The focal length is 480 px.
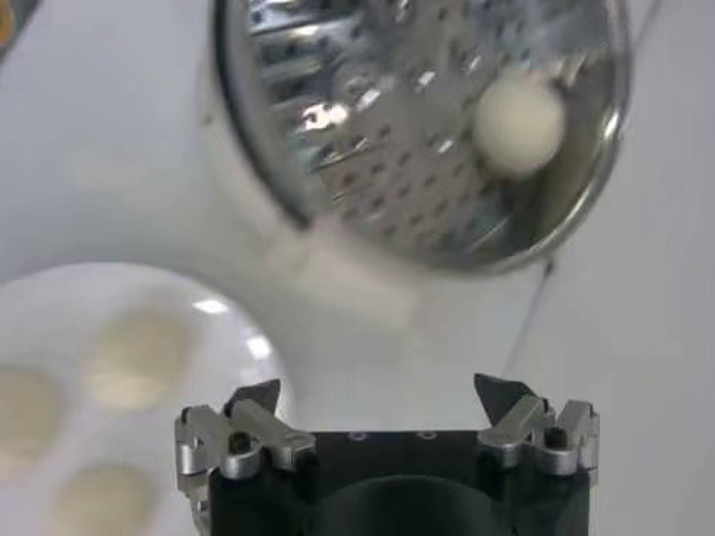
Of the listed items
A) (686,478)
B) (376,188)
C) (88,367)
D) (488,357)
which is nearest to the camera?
(376,188)

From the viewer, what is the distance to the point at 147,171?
1.362 feet

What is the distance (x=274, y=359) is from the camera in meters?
0.44

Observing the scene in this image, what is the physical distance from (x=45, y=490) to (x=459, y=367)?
16.65 inches

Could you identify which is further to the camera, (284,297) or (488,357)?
(488,357)

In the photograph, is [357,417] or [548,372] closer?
[357,417]

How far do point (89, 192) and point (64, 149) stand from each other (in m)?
0.04

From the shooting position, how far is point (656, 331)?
722 mm

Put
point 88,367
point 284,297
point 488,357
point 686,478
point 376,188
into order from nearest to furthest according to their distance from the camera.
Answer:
1. point 376,188
2. point 88,367
3. point 284,297
4. point 488,357
5. point 686,478

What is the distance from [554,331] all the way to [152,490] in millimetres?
503

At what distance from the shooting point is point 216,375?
1.435 feet

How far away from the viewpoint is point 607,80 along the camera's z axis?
14.33 inches

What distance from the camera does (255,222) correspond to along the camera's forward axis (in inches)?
16.94

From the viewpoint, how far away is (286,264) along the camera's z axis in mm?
335

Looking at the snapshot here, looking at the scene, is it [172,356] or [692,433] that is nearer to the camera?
[172,356]

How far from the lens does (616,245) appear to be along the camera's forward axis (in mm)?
676

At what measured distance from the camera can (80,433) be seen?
394 millimetres

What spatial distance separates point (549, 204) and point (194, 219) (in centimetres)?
30.1

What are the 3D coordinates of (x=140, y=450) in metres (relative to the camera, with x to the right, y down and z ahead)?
(-0.190, 0.160, 0.415)

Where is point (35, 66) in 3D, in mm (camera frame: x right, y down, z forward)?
(-253, -158, 377)

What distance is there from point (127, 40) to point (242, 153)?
198 mm

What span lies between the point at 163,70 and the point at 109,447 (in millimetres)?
328

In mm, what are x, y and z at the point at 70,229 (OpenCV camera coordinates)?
(-235, -31, 392)
